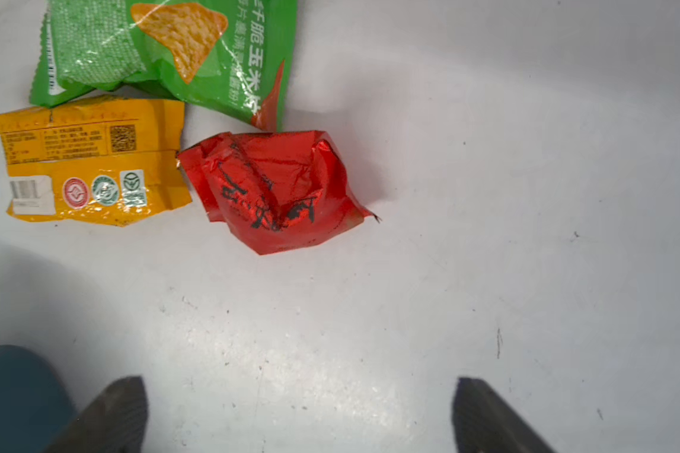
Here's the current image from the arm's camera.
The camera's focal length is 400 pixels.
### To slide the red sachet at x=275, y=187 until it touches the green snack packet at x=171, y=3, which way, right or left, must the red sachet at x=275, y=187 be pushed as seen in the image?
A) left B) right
A

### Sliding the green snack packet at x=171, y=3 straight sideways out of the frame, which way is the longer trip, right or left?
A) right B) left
A

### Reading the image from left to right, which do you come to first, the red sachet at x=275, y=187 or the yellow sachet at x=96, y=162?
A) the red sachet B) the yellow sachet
B

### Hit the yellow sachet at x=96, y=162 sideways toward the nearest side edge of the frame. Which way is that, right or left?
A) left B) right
A

